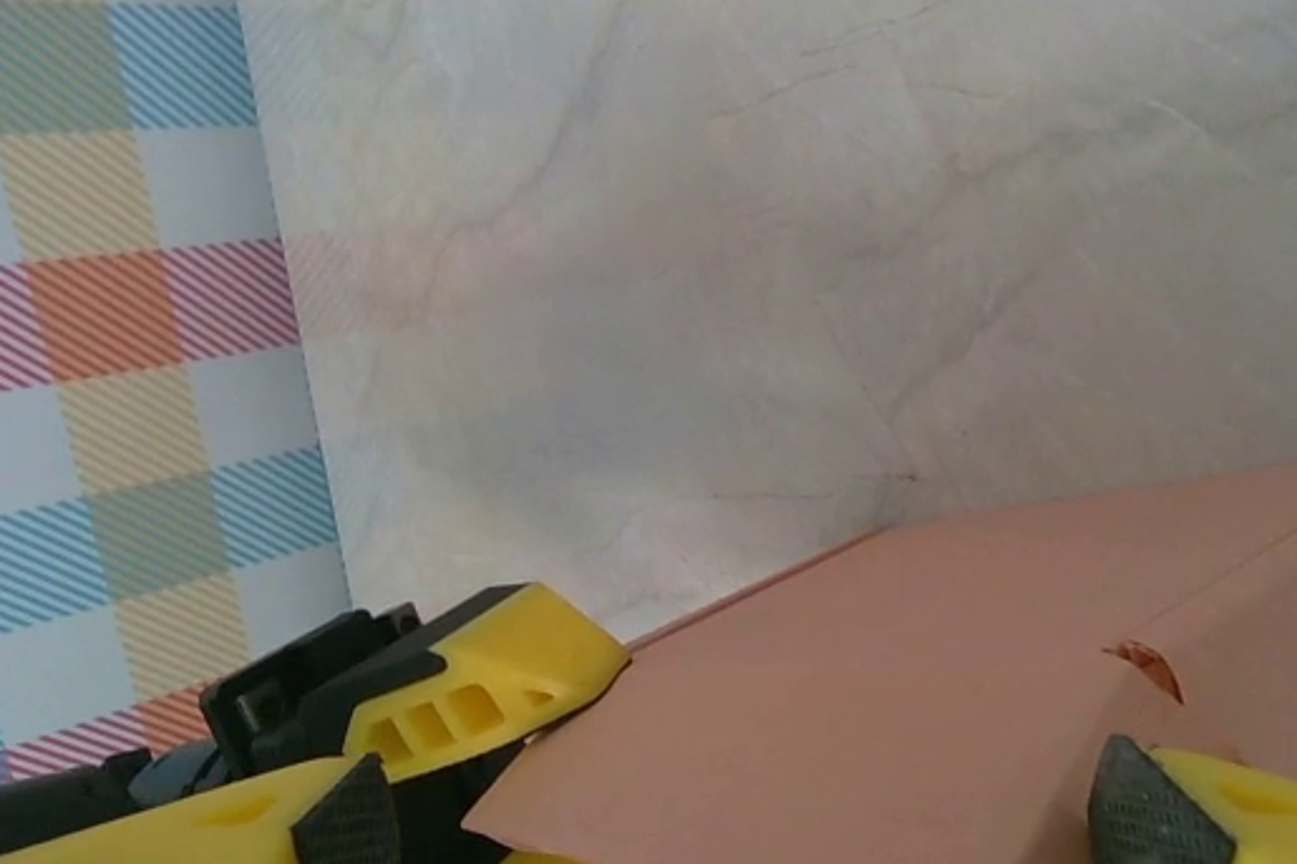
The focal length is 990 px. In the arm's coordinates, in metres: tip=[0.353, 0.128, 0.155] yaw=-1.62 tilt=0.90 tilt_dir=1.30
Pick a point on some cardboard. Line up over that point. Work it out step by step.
Cardboard: at (847, 756)
Going straight down, the gripper lands at: (1059, 635)
Offset right in the picture ≈ -0.013 m
Offset up in the picture ≈ -0.015 m
Picture right, in the arm's axes = (cos(yaw), sin(yaw)) = (cos(-1.62), sin(-1.62)) = (-0.049, -0.999)
Picture up, in the arm's axes = (-sin(yaw), cos(yaw)) = (0.999, -0.049)
Move = offset right × picture right + offset up × picture up = -0.013 × (-0.049, -0.999) + (-0.015) × (0.999, -0.049) = (-0.014, 0.014) m
Target = tip + move = (0.353, 0.128) + (-0.014, 0.014) = (0.339, 0.142) m
Length of the move = √((-0.014)² + 0.014²) = 0.01980 m
Lined up before moving (within 0.02 m)? 0.01980 < 0.02, so yes
